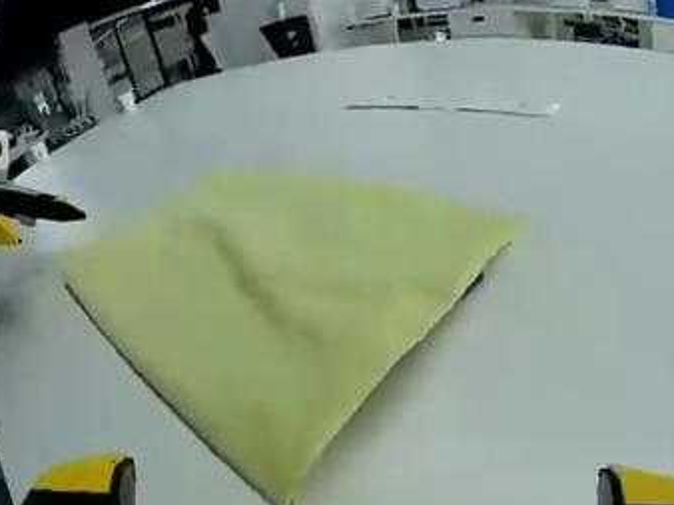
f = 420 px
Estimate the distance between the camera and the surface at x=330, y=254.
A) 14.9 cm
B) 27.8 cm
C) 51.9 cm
B)
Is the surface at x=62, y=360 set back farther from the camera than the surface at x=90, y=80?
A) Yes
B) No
B)
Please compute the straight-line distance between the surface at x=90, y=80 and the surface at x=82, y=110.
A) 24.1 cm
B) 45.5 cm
B)
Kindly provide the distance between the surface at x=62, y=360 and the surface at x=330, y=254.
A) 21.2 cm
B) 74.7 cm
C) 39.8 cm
A)
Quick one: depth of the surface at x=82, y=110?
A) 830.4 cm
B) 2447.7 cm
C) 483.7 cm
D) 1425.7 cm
C)
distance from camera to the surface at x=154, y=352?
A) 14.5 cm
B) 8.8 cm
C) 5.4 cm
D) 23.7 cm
D)
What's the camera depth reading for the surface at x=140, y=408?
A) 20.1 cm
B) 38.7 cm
A)
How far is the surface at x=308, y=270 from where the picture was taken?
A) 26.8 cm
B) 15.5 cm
A)
